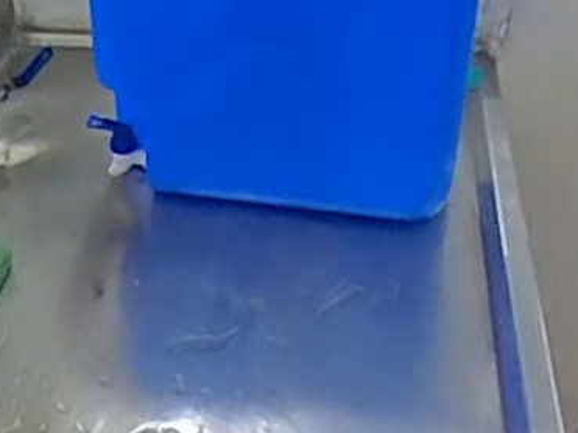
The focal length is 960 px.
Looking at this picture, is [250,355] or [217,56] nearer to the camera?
[250,355]

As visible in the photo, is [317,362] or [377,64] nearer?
[317,362]

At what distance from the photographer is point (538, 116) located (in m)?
1.148

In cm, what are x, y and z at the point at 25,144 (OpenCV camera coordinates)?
(-31.0, -8.4, 109.9)

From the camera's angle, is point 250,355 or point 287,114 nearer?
point 250,355

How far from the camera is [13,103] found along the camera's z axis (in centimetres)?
107.9

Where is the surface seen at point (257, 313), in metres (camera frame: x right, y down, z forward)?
(-0.028, 0.081, 0.820)

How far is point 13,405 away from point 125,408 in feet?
0.286

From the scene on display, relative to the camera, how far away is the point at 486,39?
3.939ft

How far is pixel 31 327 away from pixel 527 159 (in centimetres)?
64.4

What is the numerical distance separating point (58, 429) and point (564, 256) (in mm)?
769

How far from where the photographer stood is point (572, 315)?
1326 millimetres

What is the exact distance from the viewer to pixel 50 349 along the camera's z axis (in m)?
0.767

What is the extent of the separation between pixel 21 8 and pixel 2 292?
51.1cm

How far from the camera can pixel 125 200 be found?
0.937m

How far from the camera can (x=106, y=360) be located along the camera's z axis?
76.0cm

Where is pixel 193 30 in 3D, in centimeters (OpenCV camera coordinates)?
(-9.3, -18.4, 94.1)

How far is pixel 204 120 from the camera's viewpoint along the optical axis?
106.3 cm

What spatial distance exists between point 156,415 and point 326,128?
0.471 metres

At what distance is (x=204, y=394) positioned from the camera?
743 mm

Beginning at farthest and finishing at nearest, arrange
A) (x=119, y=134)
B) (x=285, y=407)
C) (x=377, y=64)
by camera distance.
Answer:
1. (x=377, y=64)
2. (x=119, y=134)
3. (x=285, y=407)

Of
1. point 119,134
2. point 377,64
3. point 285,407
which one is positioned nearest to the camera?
point 285,407

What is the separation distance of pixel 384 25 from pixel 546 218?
0.399 metres
